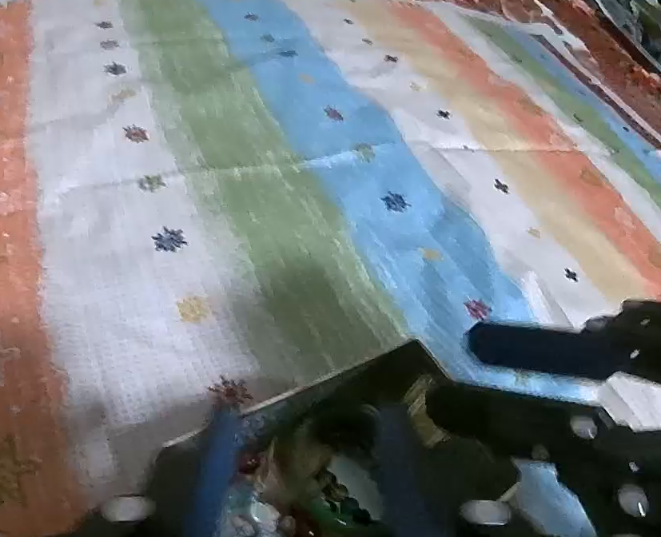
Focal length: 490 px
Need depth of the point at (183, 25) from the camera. 513 millimeters.
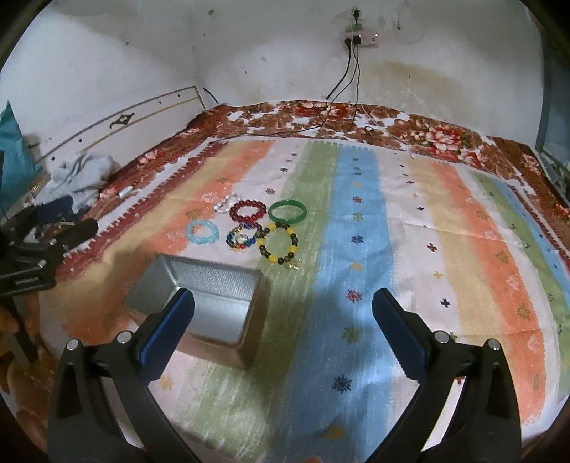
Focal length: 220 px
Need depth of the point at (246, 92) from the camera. 1081 millimeters.
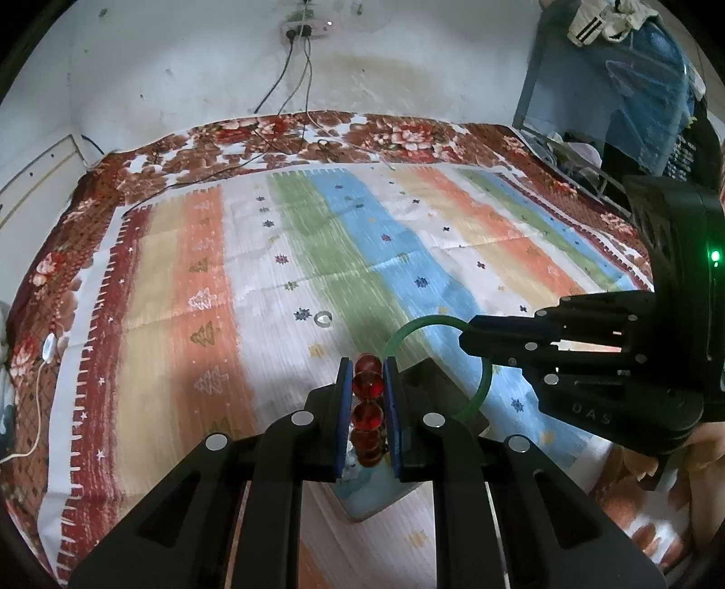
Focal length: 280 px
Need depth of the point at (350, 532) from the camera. 182 millimeters.
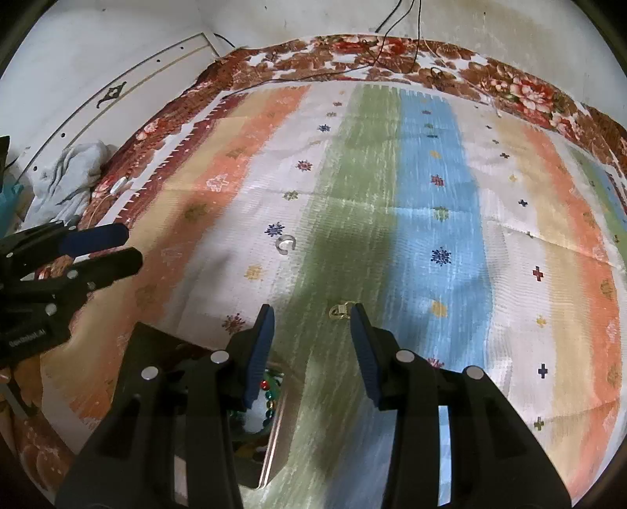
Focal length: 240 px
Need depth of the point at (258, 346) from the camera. 89 millimeters.
